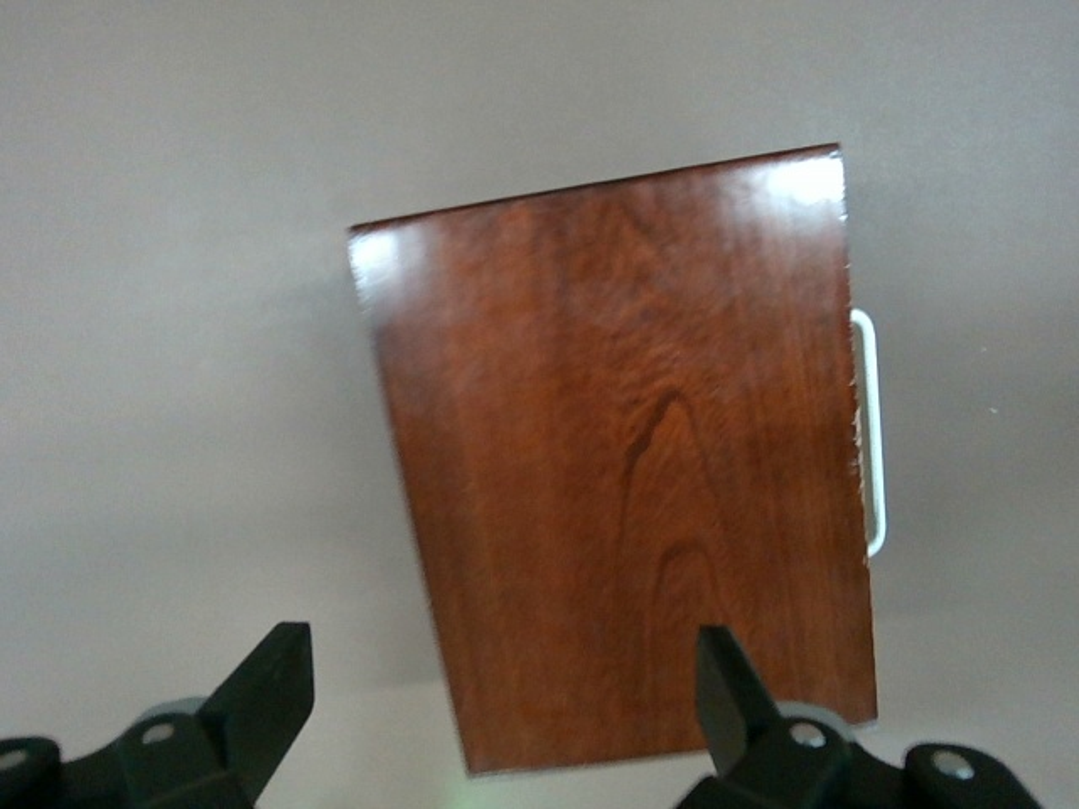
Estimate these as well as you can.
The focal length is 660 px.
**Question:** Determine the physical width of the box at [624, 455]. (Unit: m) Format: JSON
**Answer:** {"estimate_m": 0.252}

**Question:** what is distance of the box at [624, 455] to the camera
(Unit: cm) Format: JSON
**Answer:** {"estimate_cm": 36.6}

